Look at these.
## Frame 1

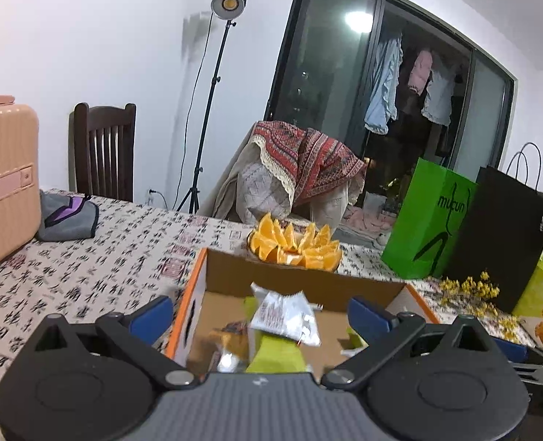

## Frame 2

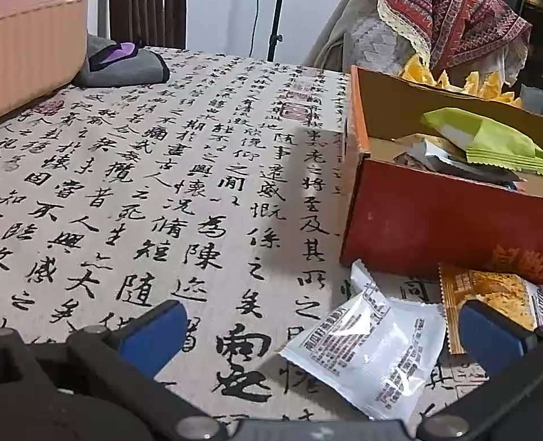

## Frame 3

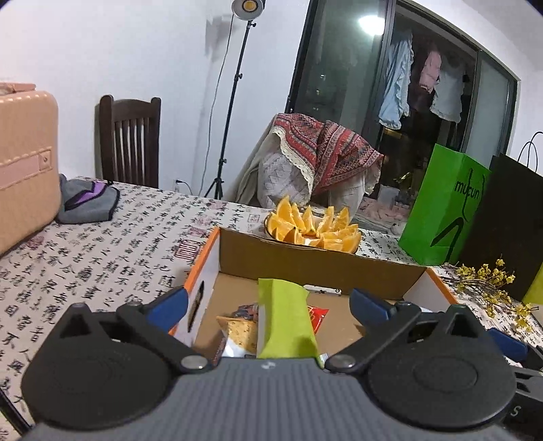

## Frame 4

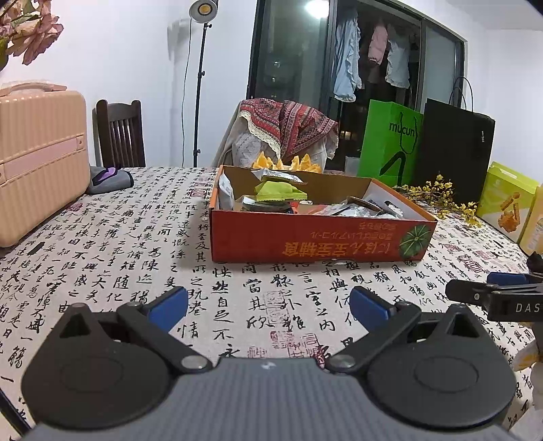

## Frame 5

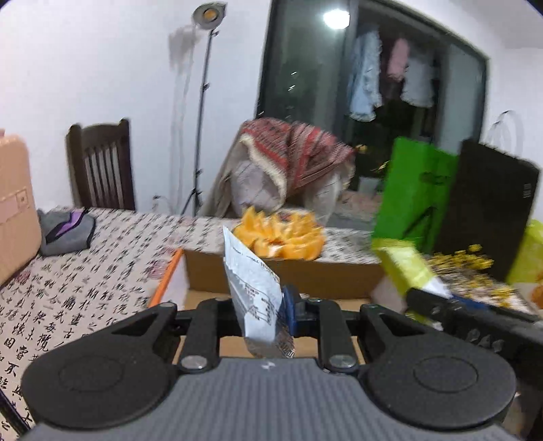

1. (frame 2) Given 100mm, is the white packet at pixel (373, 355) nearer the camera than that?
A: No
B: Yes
A
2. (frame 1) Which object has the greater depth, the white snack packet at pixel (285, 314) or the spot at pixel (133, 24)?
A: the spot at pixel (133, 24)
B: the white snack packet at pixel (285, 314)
A
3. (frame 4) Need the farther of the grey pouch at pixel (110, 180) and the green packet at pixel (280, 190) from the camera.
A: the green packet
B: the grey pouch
B
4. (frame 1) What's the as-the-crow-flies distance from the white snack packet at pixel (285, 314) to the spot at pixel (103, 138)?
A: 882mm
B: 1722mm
A
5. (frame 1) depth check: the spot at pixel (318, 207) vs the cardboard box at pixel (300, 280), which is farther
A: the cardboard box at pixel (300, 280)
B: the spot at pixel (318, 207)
B
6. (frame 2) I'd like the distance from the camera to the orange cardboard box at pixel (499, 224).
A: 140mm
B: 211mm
B
